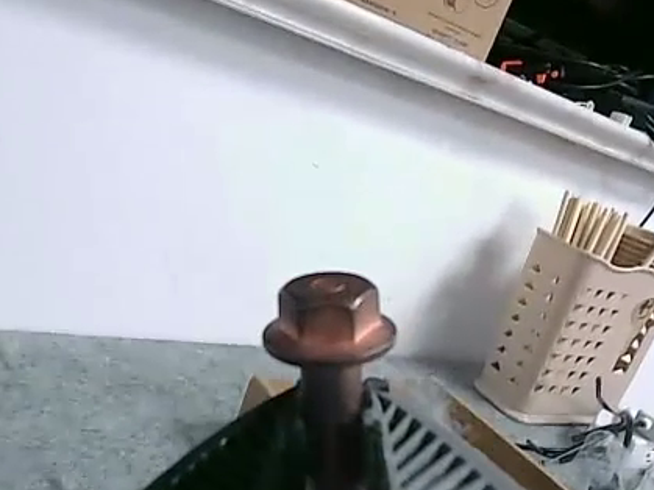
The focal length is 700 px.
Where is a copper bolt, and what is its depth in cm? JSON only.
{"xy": [331, 328], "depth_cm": 11.3}
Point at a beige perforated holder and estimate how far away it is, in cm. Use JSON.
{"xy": [584, 317], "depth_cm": 59.1}
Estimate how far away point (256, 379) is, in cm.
40.1
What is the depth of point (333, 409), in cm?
11.6
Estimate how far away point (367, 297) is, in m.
0.115
